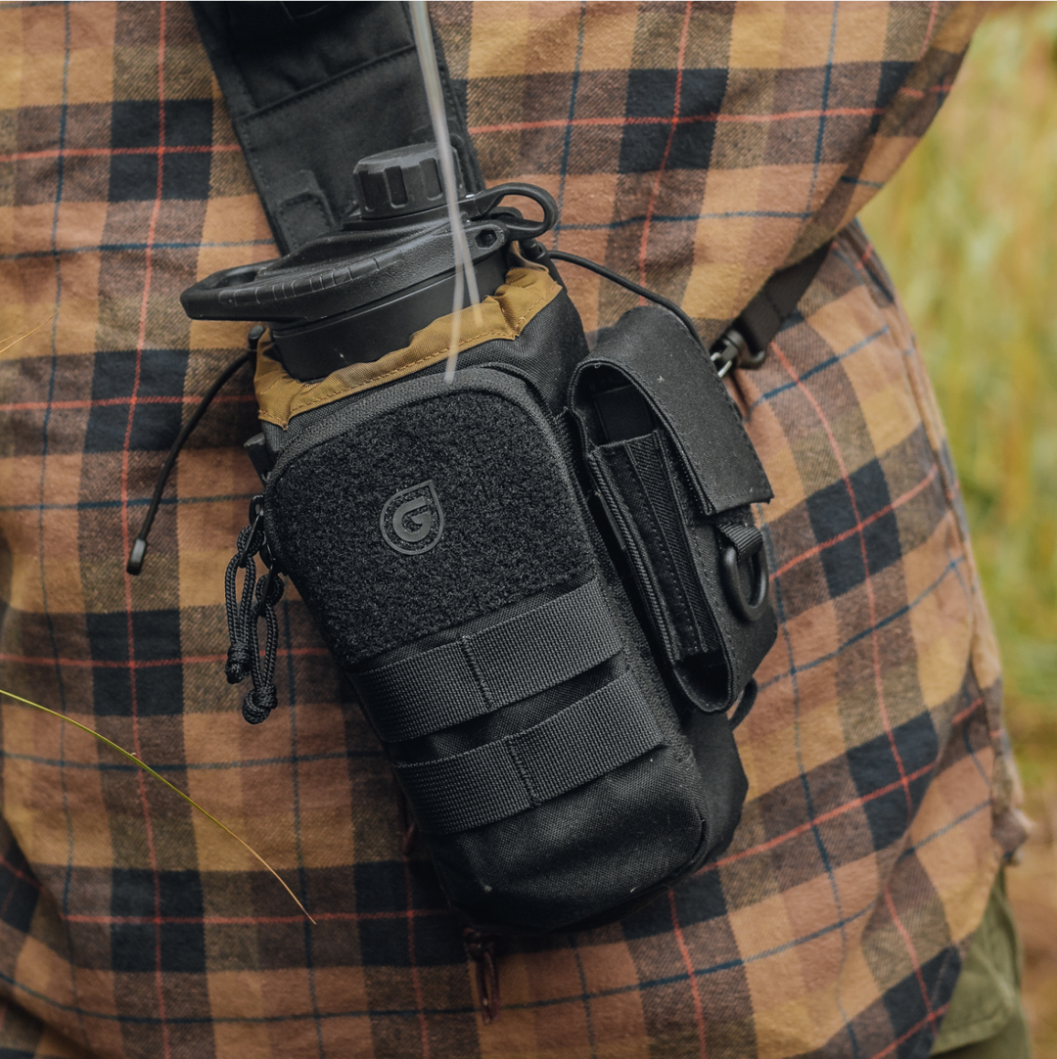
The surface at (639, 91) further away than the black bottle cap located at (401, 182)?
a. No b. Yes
b. Yes
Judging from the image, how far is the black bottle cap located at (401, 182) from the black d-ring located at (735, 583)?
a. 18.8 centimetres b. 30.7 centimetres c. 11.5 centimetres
a. 18.8 centimetres
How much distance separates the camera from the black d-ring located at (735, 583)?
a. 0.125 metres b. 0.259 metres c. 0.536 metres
c. 0.536 metres
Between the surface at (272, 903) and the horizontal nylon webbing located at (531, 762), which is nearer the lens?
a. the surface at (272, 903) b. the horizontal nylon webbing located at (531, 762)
b. the horizontal nylon webbing located at (531, 762)
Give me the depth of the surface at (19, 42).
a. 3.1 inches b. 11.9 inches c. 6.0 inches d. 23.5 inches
d. 23.5 inches
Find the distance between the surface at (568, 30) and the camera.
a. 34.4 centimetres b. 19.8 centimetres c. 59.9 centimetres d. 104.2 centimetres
c. 59.9 centimetres
